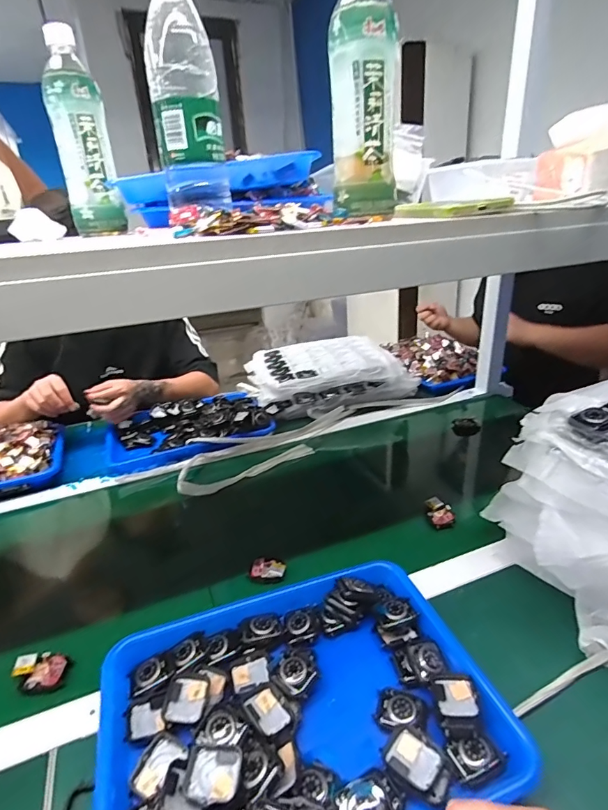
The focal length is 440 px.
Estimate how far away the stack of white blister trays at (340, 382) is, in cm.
102.8
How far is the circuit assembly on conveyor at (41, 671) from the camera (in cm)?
44.9
